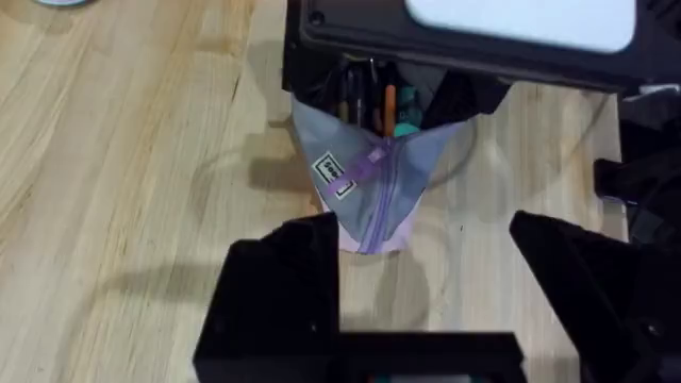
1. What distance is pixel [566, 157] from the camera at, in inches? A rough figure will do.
I'd say 17 inches.
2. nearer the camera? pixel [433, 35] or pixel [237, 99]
Pixel [433, 35] is nearer the lens.
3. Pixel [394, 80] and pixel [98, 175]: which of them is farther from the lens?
Pixel [394, 80], I'd say.
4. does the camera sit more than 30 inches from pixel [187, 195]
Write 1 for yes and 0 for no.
0
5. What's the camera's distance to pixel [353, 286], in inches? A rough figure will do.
It's about 14 inches away.
